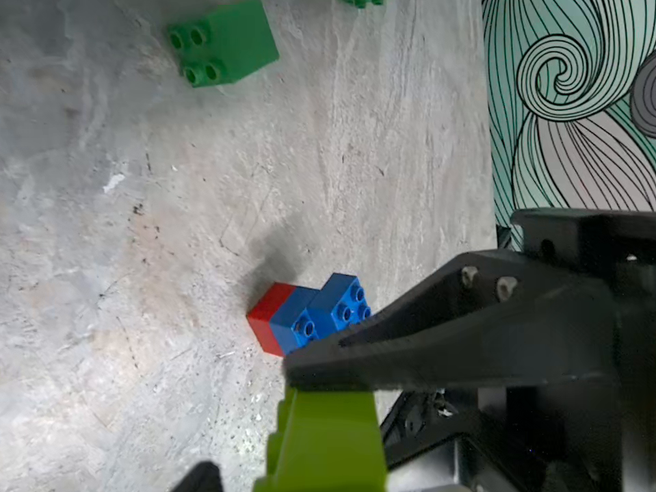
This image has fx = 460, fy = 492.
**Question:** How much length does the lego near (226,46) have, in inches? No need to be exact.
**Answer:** Roughly 2 inches.

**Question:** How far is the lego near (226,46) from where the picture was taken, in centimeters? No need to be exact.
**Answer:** Looks like 23 centimeters.

